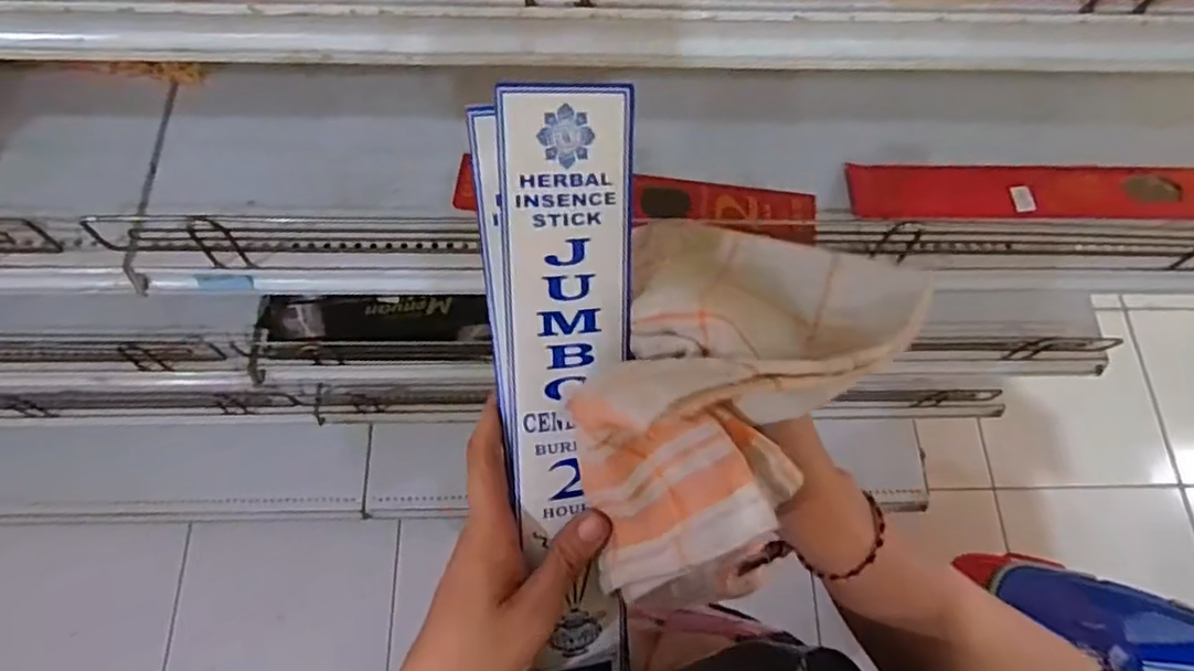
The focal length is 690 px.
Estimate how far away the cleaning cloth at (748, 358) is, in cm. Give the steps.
Opposite edges: (767, 236), (636, 599)
Real span ≈ 17.4 cm
Span in pixels = sqrt((767 - 636)^2 + (599 - 236)^2) = 386 px
Depth = focal length * real span / span in pixels = 690 * 17.4 / 386 = 31.1 cm
